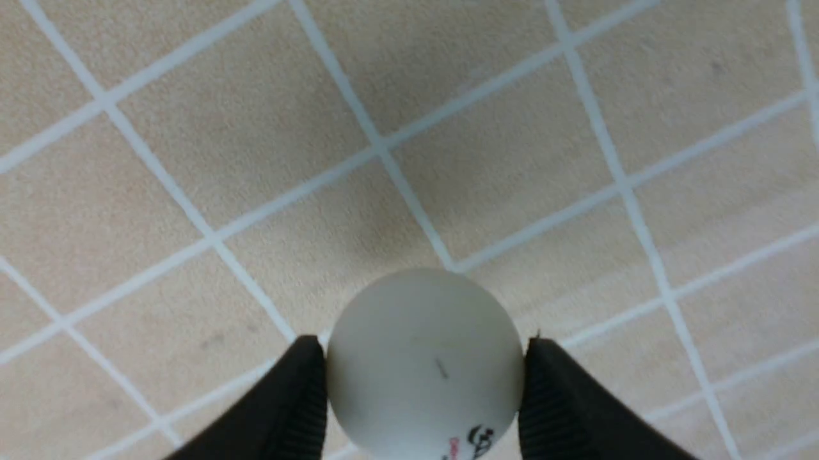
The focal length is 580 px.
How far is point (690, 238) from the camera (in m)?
0.153
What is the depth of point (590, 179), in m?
0.144
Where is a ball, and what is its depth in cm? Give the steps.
Pixel: (425, 347)
Edge pixels: (327, 364), (523, 364)
Size in the image = 523 - 327 = 196 px
True size: about 3.6 cm
Distance = focal length * true size / size in the image = 580 * 3.6 / 196 = 10.7 cm
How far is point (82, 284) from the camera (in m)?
0.146
